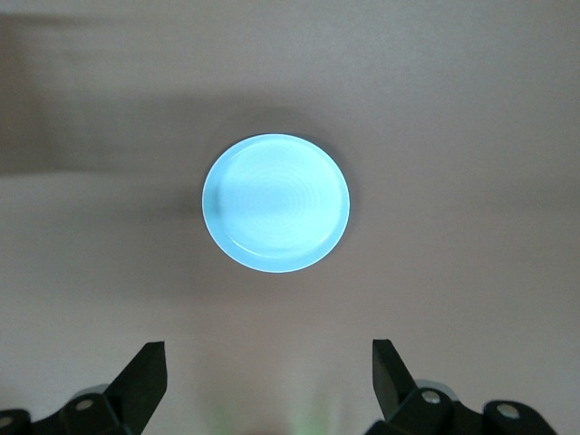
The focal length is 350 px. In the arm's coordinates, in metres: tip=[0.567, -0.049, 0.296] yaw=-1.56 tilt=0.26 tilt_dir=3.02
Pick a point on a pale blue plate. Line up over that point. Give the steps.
Pale blue plate: at (276, 204)
Spot straight below the gripper: (288, 179)
Offset right in the image ≈ -0.016 m
Offset up in the image ≈ -0.033 m
Image right, in the arm's axes = (cos(yaw), sin(yaw)) = (cos(-1.56), sin(-1.56)) = (0.011, -1.000)
Image up, in the arm's axes = (-sin(yaw), cos(yaw)) = (1.000, 0.011)
Move = offset right * image right + offset up * image up = -0.016 * (0.011, -1.000) + (-0.033) * (1.000, 0.011) = (-0.033, 0.016) m
Target = tip + move = (0.567, -0.049) + (-0.033, 0.016) = (0.534, -0.033) m
Length of the move = sqrt((-0.033)^2 + 0.016^2) = 0.037 m
Lined up already (within 0.02 m)? 0.037 >= 0.02, so no
